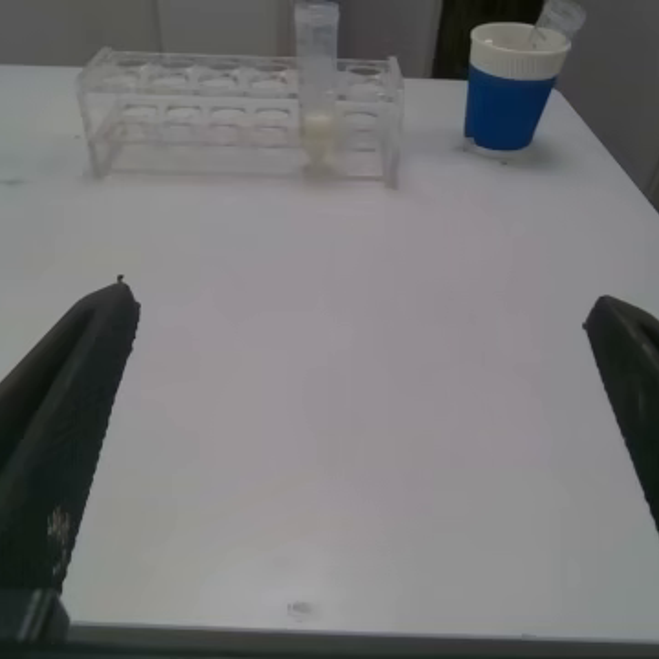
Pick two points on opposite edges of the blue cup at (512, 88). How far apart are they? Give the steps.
Actual span ≈ 6.3 cm
Endpoints: (469, 85), (550, 91)
Span in pixels = √((550 − 469)² + (91 − 85)²) = 81 px
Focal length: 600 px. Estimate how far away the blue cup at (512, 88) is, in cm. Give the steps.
Distance = focal length × actual span ÷ span in pixels = 600 × 6.3 ÷ 81 = 46.7 cm
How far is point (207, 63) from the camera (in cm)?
46.9
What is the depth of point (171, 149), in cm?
48.0
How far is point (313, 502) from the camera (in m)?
0.253
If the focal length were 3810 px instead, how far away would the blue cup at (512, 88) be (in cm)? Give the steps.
Distance = focal length × actual span ÷ span in pixels = 3810 × 6.3 ÷ 81 = 296.3 cm
